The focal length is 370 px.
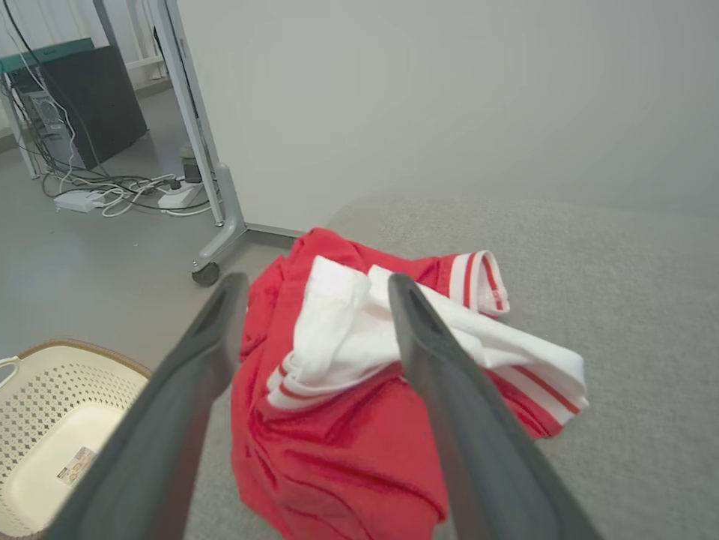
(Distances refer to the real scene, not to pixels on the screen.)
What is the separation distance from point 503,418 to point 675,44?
25.04 inches

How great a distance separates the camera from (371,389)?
15.0 centimetres

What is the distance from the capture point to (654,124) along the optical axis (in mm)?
531

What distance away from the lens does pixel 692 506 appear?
0.16m

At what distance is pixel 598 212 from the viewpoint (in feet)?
1.17

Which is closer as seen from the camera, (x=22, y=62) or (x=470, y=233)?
(x=470, y=233)

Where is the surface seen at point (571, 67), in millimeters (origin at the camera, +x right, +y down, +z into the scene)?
(298, -284, 524)

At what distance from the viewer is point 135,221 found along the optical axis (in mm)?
1143

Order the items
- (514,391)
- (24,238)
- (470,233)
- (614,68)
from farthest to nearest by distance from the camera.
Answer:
(24,238)
(614,68)
(470,233)
(514,391)

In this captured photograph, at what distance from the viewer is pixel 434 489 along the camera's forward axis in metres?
0.13

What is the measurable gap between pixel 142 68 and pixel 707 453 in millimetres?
3306

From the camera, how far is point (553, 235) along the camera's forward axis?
326mm

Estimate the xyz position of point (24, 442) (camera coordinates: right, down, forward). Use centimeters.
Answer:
(-53.9, 28.1, 53.9)

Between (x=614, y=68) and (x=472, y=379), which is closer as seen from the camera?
(x=472, y=379)

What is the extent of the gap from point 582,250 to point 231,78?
0.70 metres

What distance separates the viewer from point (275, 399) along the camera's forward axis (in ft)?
0.45

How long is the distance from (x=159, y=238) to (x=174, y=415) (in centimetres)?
114.6

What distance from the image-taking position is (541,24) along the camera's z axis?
1.660ft

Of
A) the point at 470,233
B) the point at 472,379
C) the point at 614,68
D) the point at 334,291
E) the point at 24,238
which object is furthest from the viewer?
the point at 24,238

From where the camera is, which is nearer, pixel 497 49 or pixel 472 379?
pixel 472 379

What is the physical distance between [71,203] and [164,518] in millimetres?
1579

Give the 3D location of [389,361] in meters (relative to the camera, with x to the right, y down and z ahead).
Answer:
(0.012, 0.036, 0.146)

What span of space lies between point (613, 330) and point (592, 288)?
1.57 inches
